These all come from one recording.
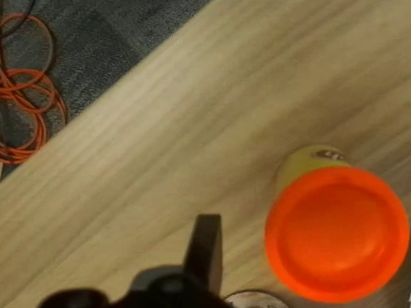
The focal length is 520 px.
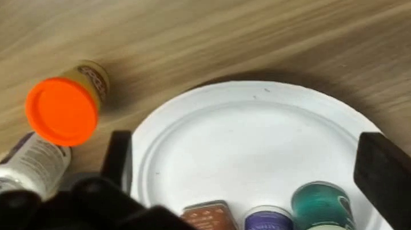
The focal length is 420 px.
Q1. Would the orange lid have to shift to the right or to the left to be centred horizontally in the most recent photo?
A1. right

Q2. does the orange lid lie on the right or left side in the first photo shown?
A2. right

